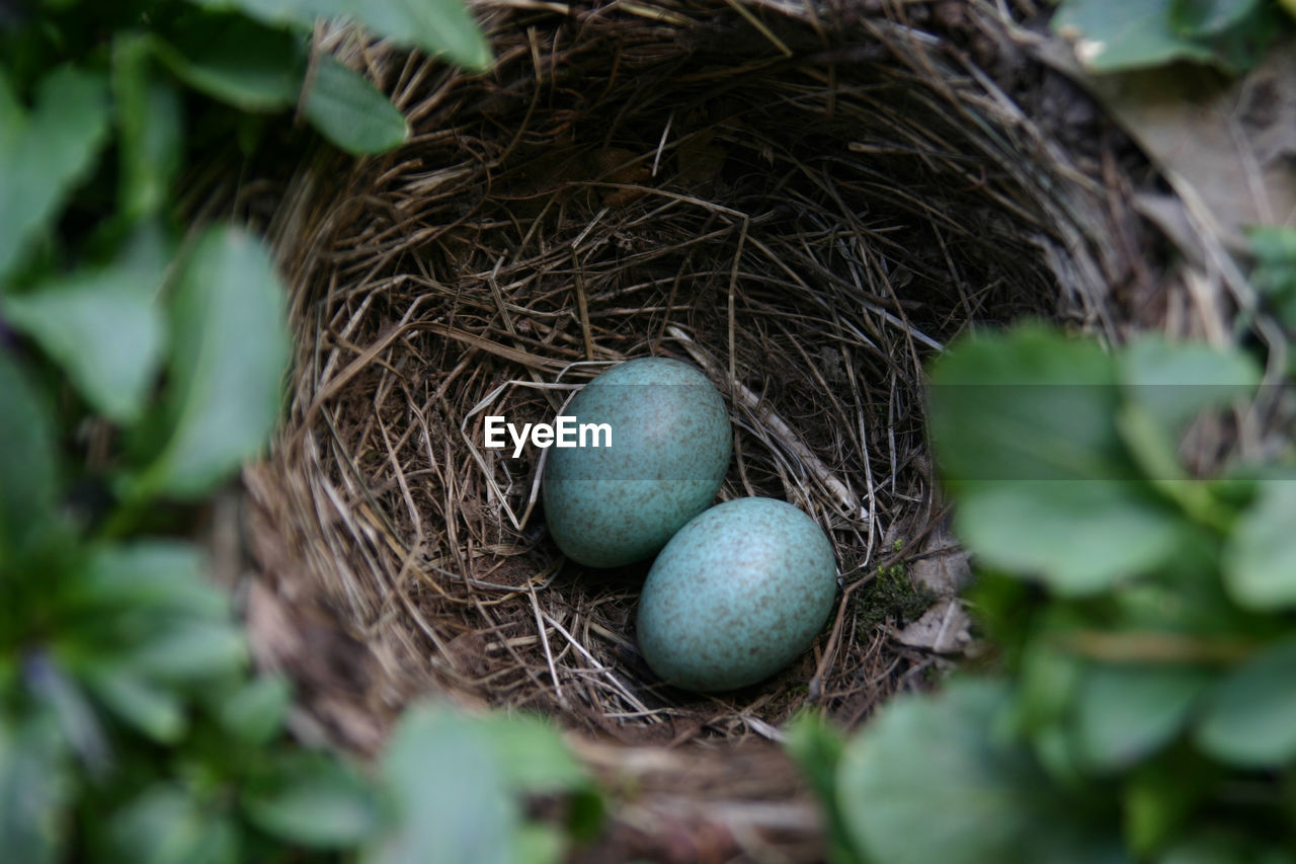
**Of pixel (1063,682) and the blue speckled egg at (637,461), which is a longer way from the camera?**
the blue speckled egg at (637,461)

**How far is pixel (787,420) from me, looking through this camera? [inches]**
6 in

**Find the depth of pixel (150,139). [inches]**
3 in

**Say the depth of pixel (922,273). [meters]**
0.14 m

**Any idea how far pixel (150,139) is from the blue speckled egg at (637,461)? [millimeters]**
67 mm

